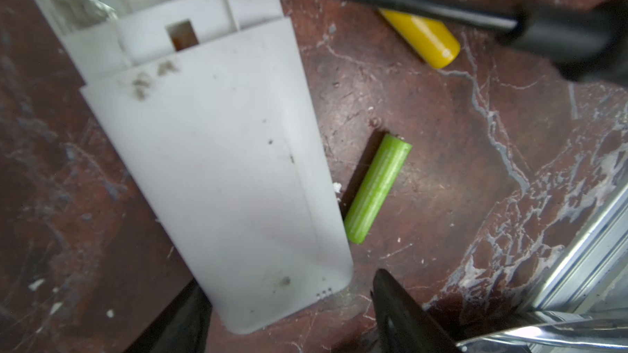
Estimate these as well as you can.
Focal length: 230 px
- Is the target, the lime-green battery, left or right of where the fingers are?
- Right.
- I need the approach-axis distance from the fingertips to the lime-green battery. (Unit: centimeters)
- 1.2 cm.
